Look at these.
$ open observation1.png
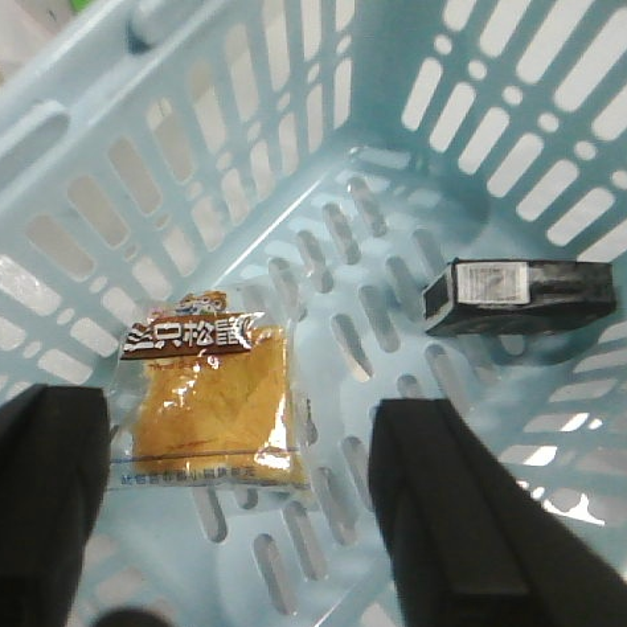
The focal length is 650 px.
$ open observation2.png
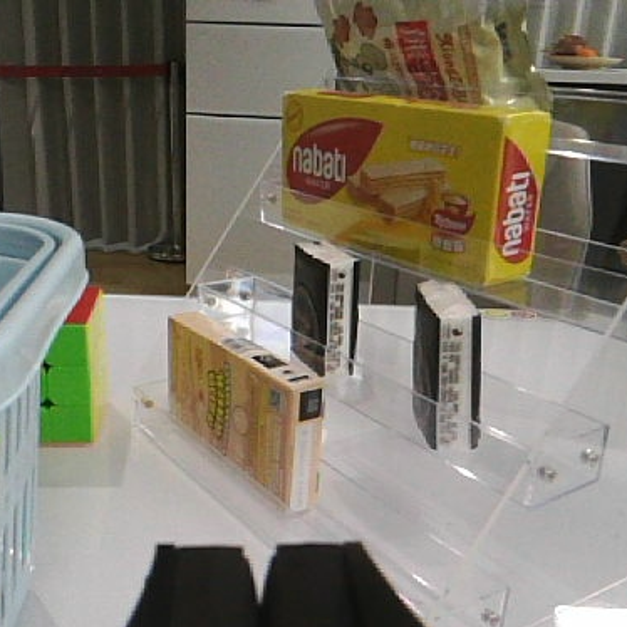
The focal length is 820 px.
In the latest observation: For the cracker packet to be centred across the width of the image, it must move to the left.
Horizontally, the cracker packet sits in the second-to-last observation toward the left.
